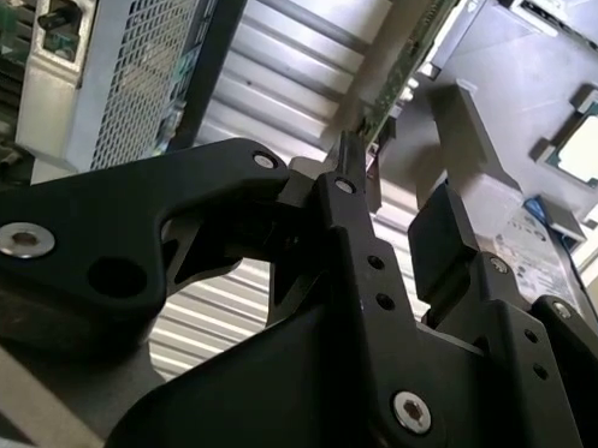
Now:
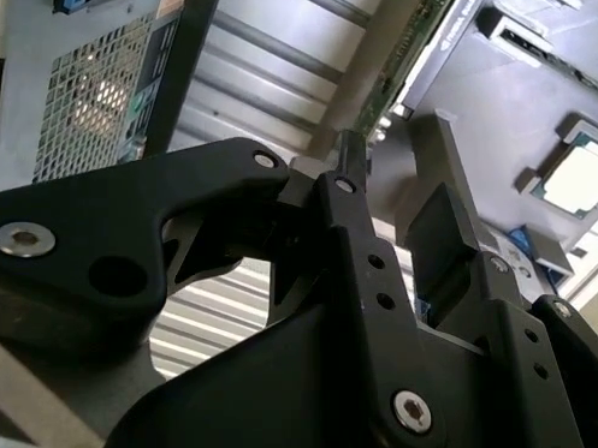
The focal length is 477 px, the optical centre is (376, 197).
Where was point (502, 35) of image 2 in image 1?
[521, 5]
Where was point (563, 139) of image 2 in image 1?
[577, 109]
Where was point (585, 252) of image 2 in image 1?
[596, 224]
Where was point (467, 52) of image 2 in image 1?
[487, 23]
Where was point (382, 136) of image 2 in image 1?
[410, 96]
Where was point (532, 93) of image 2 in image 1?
[548, 64]
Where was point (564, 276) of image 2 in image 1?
[578, 242]
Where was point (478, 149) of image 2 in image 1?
[496, 119]
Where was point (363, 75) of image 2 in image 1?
[390, 46]
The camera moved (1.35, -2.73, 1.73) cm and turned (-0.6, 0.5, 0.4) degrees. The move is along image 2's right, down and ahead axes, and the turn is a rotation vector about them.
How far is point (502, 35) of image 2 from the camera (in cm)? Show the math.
Same point in image 1: (521, 5)
Lens distortion: small
With the camera's turn undone = (521, 5) rotated by (0.6, -0.5, -0.4) degrees = (516, -1)
Parallax in y = -1 - 35 = -36 px
Pixels from centre = -1 - 197 = -198 px
Depth = (focal length × move down - pixels from centre × move ahead) / parallax = (477 × (-2.73) - (-198) × 1.73) / (-36) = (-1302.21 - (-342.54)) / (-36) = -959.67 / (-36) = 26.7 cm
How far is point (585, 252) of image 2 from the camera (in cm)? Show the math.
Same point in image 1: (596, 224)
Lens distortion: small
With the camera's turn undone = (596, 224) rotated by (0.6, -0.5, -0.4) degrees = (591, 217)
Parallax in y = 217 - 252 = -35 px
Pixels from centre = 217 - 197 = 20 px
Depth = (focal length × move down - pixels from centre × move ahead) / parallax = (477 × (-2.73) - 20 × 1.73) / (-35) = (-1302.21 - 34.6) / (-35) = -1336.81 / (-35) = 38.2 cm
